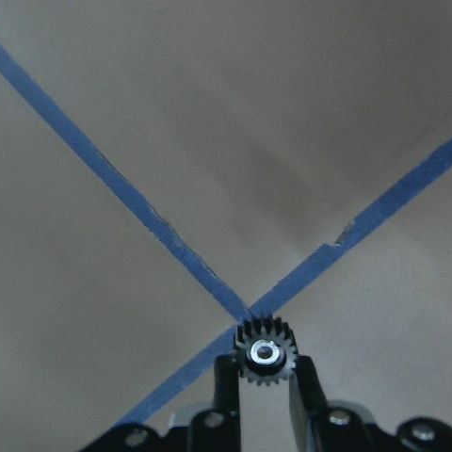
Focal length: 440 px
[request] What depth would a depth sensor at the camera report for the small black bearing gear seen at x=265, y=347?
[reply] Approx. 15.9 centimetres.
[request] Does the width of the small black bearing gear seen at x=265, y=347 exceed 4.2 centimetres? Answer yes or no.
[reply] No.
